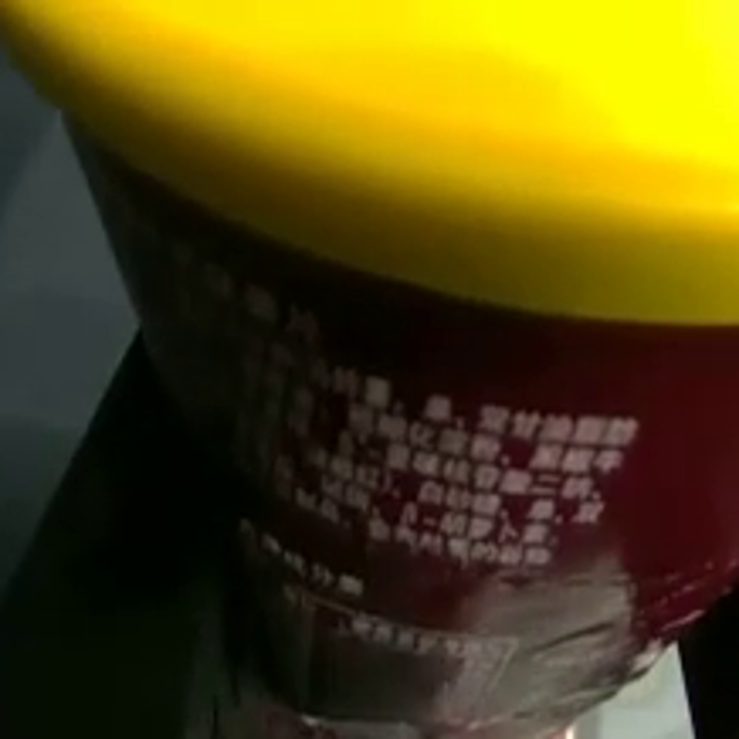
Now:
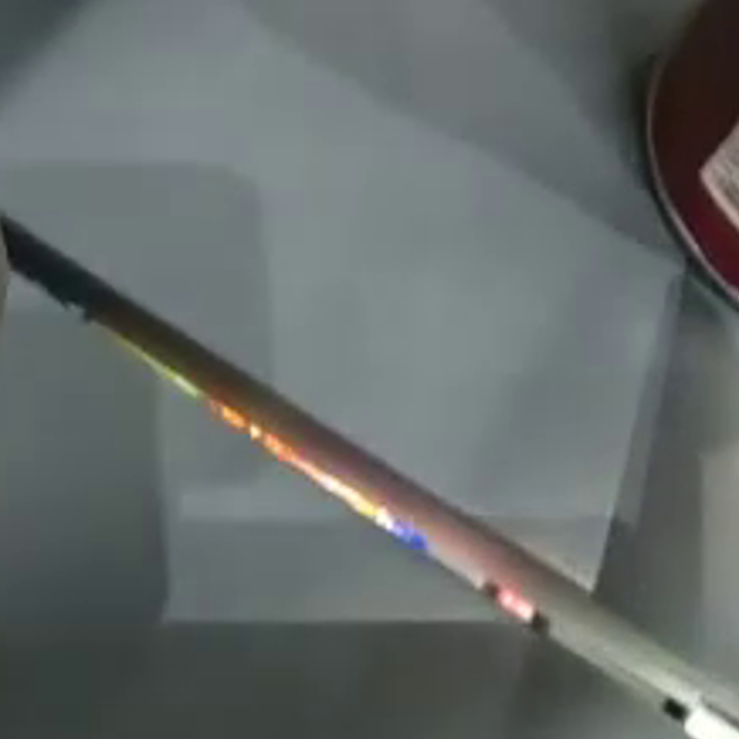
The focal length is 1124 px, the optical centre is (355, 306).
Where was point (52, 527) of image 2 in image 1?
out of view
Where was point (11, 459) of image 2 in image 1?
out of view
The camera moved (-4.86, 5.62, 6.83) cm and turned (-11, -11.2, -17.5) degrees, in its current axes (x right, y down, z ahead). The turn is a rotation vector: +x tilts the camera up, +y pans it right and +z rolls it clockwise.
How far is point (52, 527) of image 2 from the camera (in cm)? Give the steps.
Match in image 1: out of view, so can't triangulate
Depth by eye ≈ 14.4 cm
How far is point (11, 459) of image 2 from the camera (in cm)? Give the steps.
Match in image 1: out of view, so can't triangulate
Depth by eye ≈ 14.7 cm
